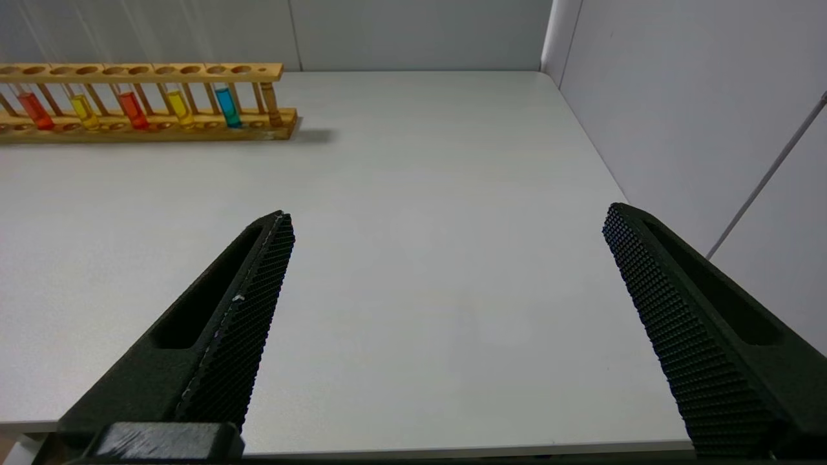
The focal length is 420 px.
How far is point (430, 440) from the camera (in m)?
0.25
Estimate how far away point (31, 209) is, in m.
0.40
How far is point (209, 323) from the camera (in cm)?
7.6
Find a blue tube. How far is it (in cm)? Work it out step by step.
Position in the image: (225, 99)
Edge pixels: (221, 89), (235, 127)
Apparent span = √((235 - 221)² + (127 - 89)²) = 40 px
Actual span ≈ 5.1 cm
Depth = focal length × actual span / apparent span = 420 × 5.1 / 40 = 53.5 cm
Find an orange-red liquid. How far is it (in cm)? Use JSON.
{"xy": [27, 99], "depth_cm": 51.0}
